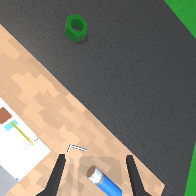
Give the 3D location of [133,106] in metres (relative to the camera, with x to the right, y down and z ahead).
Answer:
(0.079, 0.020, 0.274)

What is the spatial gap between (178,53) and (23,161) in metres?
0.468

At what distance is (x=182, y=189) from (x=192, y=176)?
1.529 meters

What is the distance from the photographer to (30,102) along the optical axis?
18.8 cm

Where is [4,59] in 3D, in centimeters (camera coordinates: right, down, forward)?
(-14.0, -5.9, 18.1)

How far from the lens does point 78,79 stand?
0.229 metres

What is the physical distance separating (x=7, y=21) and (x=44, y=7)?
6.9 centimetres

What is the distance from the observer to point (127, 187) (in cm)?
23.8

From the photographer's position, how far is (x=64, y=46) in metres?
0.226

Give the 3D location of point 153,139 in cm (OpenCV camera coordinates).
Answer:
(13.1, 9.7, 28.7)

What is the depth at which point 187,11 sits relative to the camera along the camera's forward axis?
1.834m

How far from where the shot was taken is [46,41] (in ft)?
0.699

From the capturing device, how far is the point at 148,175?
0.863 ft

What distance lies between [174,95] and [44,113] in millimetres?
334

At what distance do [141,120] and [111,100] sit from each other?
89 mm

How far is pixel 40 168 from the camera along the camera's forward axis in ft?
0.597

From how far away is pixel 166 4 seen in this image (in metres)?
0.383
